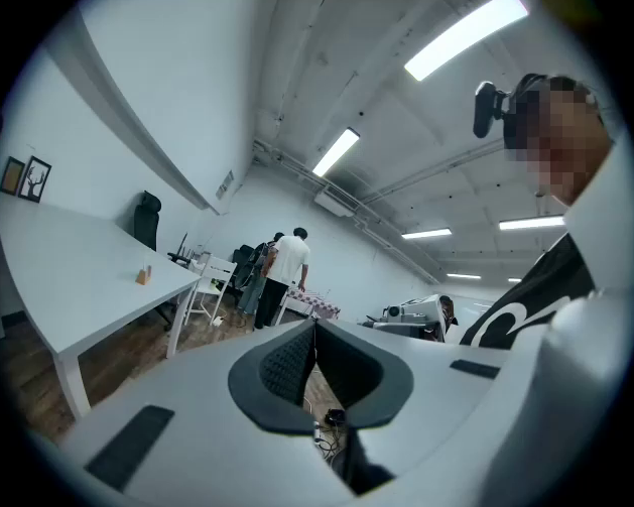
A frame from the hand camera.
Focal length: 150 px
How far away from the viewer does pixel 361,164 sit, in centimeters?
around 247 cm
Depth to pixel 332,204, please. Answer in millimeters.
around 3248 mm
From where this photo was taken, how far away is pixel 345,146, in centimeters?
around 167 cm
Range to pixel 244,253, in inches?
around 115 in
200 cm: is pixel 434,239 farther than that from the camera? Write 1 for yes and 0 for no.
1
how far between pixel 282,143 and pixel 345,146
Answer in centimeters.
around 144 cm
